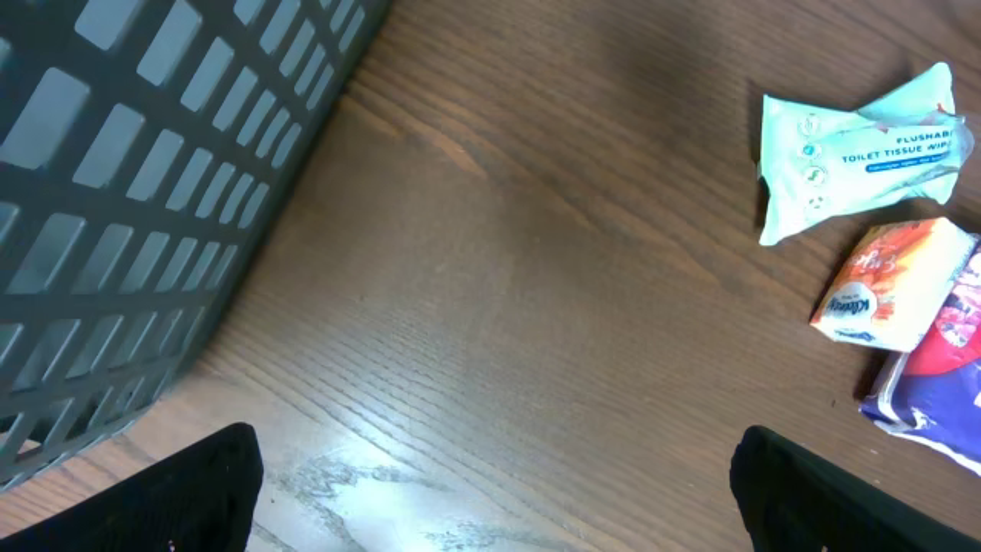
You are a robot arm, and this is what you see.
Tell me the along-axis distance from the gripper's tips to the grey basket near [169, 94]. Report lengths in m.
0.101
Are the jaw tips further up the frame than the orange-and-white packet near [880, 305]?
no
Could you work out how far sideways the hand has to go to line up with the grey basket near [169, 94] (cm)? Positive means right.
-10.7
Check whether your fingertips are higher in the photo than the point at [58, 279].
no
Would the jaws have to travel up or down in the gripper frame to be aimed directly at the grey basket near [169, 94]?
up
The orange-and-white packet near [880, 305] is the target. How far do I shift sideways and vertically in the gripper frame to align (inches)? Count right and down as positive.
8.3, 2.3
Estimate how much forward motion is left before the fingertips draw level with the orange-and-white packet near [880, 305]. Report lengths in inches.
6.4
